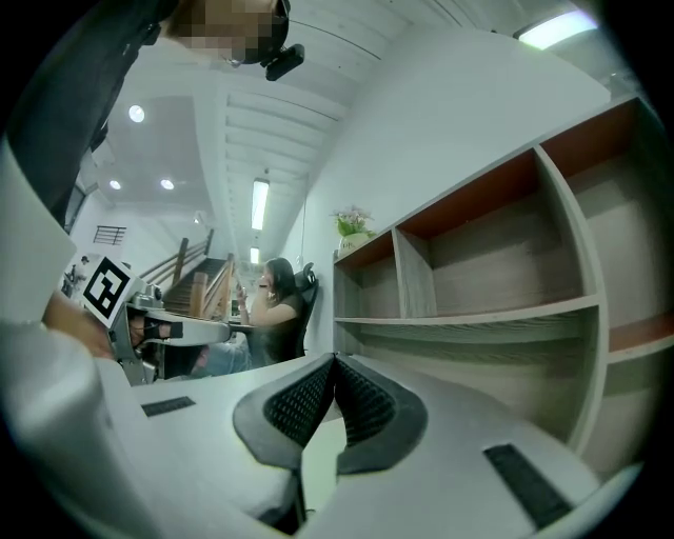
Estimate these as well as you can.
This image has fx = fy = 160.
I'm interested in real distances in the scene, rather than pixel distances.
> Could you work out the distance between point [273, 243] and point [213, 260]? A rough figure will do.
Around 6 feet, point to point.
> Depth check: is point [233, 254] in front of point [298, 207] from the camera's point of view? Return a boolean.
False
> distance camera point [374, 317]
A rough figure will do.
It's 2 feet away.
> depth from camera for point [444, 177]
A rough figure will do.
The depth is 1 foot.
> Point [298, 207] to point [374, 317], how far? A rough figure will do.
Best guess: 7 feet.
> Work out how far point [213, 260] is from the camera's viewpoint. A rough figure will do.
Point [213, 260] sits about 12 feet away.
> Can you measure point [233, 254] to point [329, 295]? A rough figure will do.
The distance is about 13 feet.
